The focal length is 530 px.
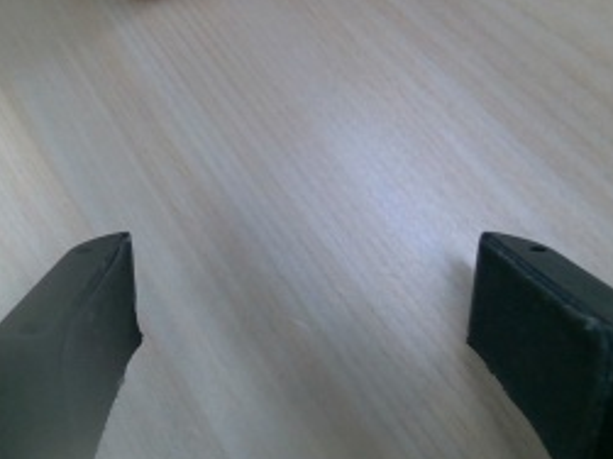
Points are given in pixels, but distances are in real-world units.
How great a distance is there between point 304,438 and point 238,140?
0.070 metres

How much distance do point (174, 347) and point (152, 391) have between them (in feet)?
0.036

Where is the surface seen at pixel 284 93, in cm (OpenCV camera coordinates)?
(-0.6, -3.3, 13.1)

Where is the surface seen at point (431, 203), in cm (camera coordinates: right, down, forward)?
(2.7, -0.6, 12.1)

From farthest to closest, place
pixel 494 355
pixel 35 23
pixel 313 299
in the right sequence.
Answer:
1. pixel 35 23
2. pixel 313 299
3. pixel 494 355

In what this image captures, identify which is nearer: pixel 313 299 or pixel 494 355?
pixel 494 355

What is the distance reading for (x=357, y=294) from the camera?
11.8 centimetres

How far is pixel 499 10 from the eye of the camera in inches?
5.16

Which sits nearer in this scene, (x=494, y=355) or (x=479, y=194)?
(x=494, y=355)

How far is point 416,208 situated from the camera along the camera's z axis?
12.1 cm

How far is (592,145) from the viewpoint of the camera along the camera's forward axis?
0.121 metres

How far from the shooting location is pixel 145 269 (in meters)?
0.124

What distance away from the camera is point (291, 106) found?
0.130 metres

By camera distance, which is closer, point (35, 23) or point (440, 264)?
point (440, 264)

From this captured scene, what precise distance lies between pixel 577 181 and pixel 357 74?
0.179 ft

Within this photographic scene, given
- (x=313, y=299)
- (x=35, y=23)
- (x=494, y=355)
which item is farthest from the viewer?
(x=35, y=23)

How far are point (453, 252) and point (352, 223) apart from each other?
0.074 ft

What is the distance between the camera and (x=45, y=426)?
65mm

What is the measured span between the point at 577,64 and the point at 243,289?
0.300 feet

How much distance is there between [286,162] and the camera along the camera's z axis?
0.417 ft

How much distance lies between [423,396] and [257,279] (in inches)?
1.70

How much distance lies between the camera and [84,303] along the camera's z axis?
7.2 centimetres

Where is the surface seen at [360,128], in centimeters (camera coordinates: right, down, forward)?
(1.2, -2.4, 12.7)
